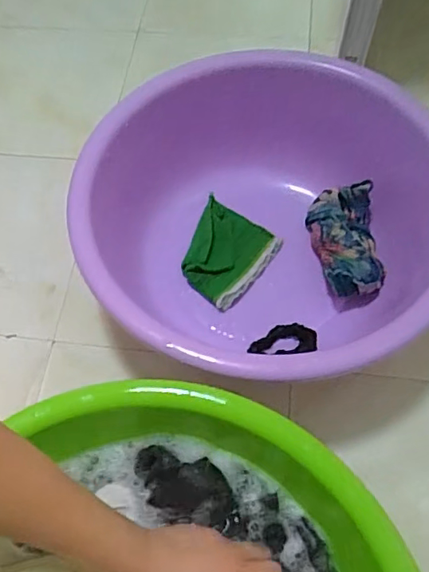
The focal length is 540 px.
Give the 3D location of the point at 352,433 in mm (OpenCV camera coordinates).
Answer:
(156, 167, 616)

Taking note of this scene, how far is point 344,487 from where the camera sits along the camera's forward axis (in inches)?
17.32

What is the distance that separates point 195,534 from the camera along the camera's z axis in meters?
0.469

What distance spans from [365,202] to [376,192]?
1.9 cm

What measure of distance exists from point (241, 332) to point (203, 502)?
0.793ft

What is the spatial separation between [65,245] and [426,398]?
0.493 metres

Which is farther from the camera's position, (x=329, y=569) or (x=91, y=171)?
(x=91, y=171)

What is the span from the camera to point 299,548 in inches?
19.15

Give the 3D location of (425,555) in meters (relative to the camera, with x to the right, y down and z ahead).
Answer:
(0.217, 0.278, 0.561)

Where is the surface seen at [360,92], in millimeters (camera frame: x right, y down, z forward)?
(176, -233, 670)

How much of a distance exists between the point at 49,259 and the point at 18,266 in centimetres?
4.5

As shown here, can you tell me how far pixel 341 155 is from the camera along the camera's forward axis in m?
0.713

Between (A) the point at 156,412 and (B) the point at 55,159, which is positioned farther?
(B) the point at 55,159

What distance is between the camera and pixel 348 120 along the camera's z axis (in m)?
0.694

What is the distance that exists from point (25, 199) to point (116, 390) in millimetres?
417

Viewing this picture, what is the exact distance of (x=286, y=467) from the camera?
1.763 ft

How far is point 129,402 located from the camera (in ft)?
1.584

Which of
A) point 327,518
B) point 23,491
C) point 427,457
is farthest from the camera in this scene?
point 427,457

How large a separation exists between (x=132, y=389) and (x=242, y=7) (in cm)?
80.7

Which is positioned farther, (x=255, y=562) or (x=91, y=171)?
(x=91, y=171)

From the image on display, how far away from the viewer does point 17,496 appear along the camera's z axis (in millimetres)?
335

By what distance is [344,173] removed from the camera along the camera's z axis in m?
0.719

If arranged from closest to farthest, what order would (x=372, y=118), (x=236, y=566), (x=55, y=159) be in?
(x=236, y=566) < (x=372, y=118) < (x=55, y=159)
